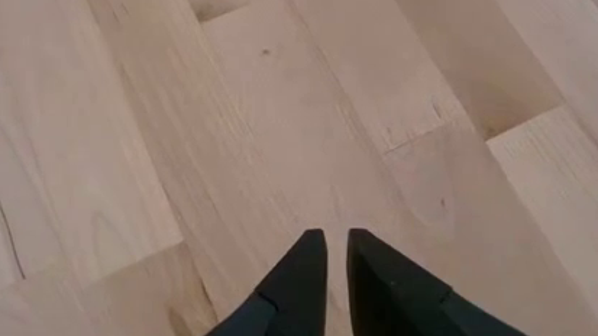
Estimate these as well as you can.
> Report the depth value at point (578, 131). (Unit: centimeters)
22.5 cm
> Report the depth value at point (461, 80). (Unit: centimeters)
23.3 cm
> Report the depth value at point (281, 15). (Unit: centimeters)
24.3 cm
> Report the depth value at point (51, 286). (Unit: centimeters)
20.1 cm
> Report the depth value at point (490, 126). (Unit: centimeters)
22.5 cm
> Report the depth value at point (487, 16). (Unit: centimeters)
24.4 cm
